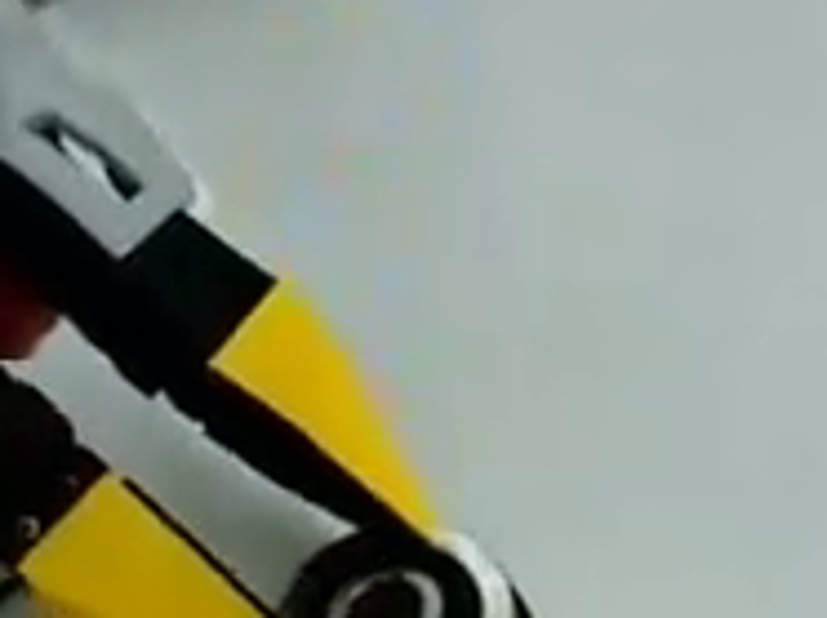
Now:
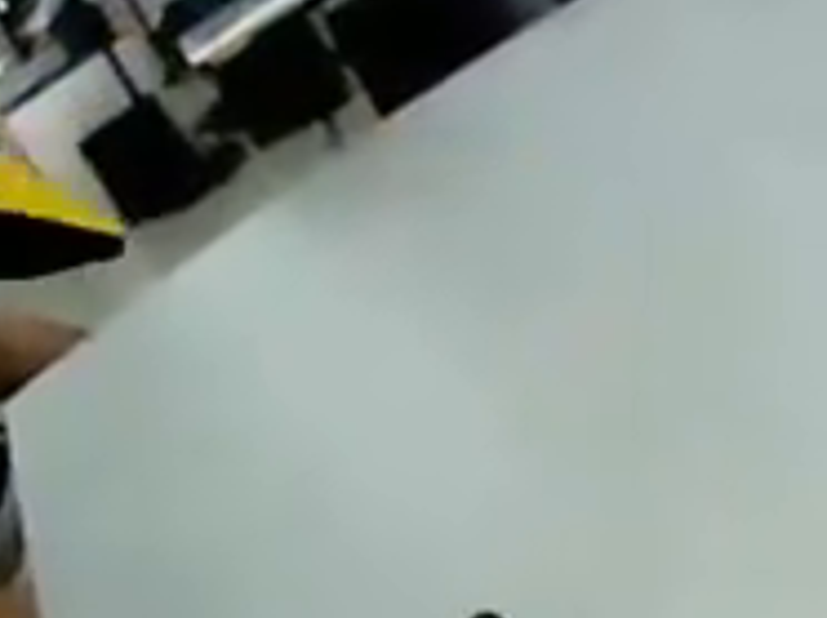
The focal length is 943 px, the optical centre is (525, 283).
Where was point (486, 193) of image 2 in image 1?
[240, 23]
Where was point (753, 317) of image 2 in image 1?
[445, 162]
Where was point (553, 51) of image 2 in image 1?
out of view
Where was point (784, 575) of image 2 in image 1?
[408, 396]
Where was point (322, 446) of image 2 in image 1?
hidden
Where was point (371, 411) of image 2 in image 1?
hidden
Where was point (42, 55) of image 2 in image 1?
out of view
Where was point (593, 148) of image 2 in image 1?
out of view
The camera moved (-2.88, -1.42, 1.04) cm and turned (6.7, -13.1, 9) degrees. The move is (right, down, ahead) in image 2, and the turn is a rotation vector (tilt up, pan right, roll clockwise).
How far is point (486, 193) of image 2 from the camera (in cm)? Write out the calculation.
Match in image 1: (240, 23)
Lens distortion: too large to triangulate
Depth ~ 42.1 cm
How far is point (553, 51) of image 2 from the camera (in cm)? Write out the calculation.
Match in image 1: out of view, so can't triangulate
Depth ~ 55.3 cm
